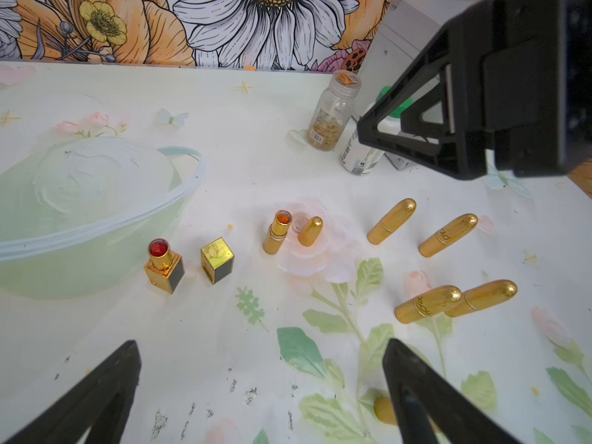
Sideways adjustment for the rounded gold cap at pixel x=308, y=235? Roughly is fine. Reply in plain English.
2 inches to the right, roughly.
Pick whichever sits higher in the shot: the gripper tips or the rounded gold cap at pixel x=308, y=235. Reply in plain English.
The rounded gold cap at pixel x=308, y=235 is higher in the shot.
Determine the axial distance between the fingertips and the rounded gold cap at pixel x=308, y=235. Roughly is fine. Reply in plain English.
Roughly 7 inches.
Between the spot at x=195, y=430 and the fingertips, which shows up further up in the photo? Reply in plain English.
The fingertips are further up in the photo.
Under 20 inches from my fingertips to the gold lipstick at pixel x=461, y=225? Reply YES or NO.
YES
